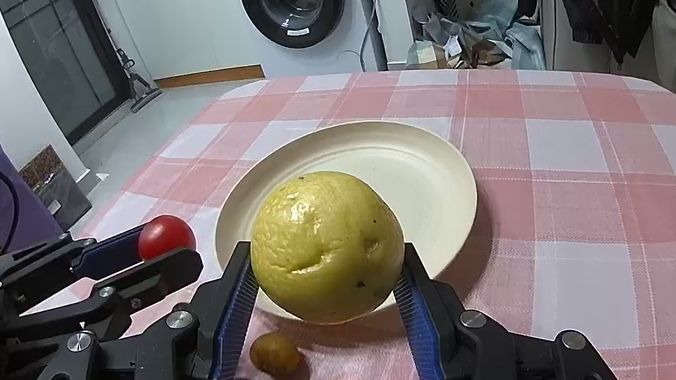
How much distance separates the camera from the lemon at pixel x=325, y=240?
[A] 18.6 cm
[B] 9.0 cm
[B]
Tell me the width of the lemon at pixel x=325, y=240 in the real world.
[A] 20.1 cm
[B] 4.5 cm
[C] 42.6 cm
[D] 9.5 cm
[B]
depth from camera for the plate
[A] 17.5 cm
[B] 28.7 cm
[C] 6.5 cm
[D] 10.7 cm
[B]
Between the lemon at pixel x=325, y=240 and the plate at pixel x=415, y=170, what's the distance?
[A] 41.6 cm
[B] 160.3 cm
[C] 21.2 cm
[D] 81.7 cm
[C]
